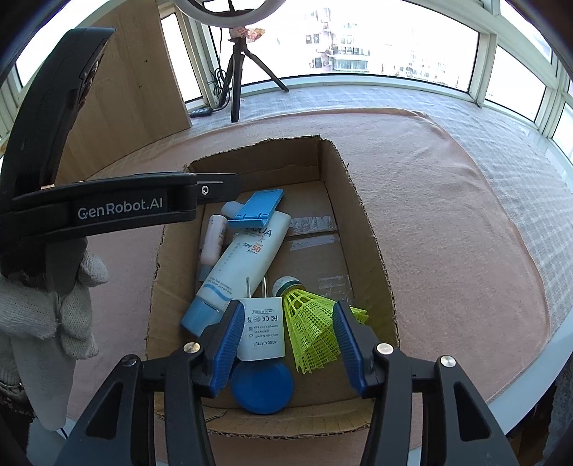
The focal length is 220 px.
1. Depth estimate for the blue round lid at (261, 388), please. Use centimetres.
It's about 14.2cm away.
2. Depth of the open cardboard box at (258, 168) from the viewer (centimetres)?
Its depth is about 24.8cm.
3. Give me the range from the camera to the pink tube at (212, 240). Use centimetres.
Somewhere near 21.2cm.
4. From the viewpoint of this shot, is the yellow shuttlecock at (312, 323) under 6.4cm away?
no
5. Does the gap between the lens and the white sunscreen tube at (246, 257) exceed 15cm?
yes
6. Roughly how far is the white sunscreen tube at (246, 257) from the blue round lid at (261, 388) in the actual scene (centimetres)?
About 10.9cm, straight-line.
